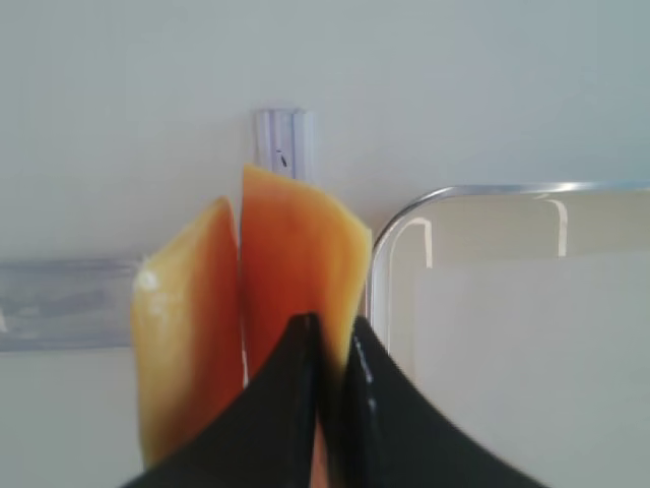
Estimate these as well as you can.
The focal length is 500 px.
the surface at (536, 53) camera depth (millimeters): 166
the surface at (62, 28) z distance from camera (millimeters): 159
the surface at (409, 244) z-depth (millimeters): 185
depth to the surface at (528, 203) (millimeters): 182
